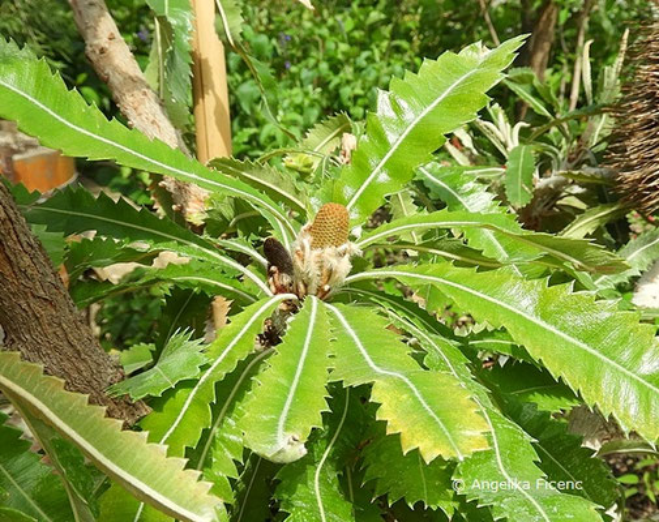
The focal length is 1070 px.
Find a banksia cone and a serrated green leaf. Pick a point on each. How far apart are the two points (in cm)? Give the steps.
Banksia cone: at (330, 226), depth ≈ 89.1 cm
Serrated green leaf: at (504, 231), depth ≈ 88.4 cm
Difference across the image ≈ 14.4 cm
Depth difference = 89.1 − 88.4 = 0.7 cm
Total distance = √(difference across the image² + depth difference²) = √(14.4² + 0.7²) = 14.4 cm
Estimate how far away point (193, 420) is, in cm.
77.3
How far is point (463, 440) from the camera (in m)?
0.699
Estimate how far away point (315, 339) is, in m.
0.802
